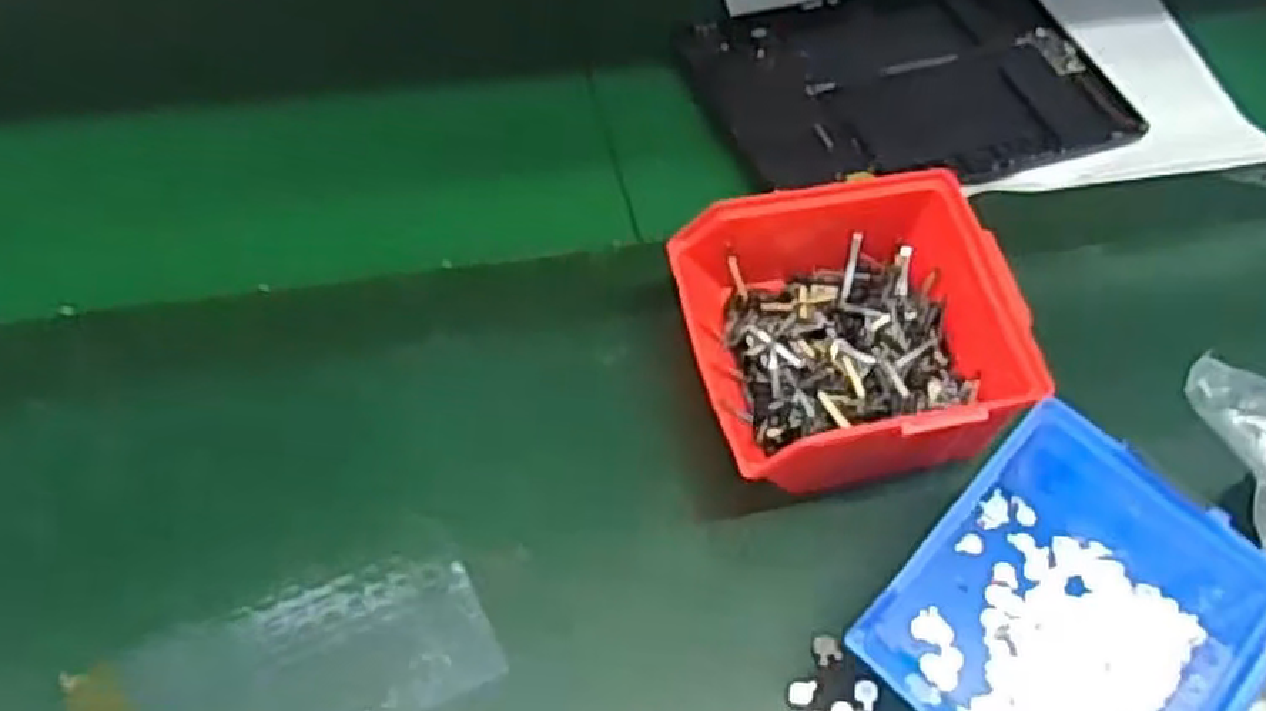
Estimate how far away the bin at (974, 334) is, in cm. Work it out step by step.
Edges: (693, 363), (1017, 280)
Physical size ~ 15.0 cm
Apparent size = sqrt((1017 - 693)**2 + (363 - 280)**2) = 334 px
Focal length ~ 1110 px
Depth = focal length * physical size / apparent size = 1110 * 15.0 / 334 = 49.9 cm
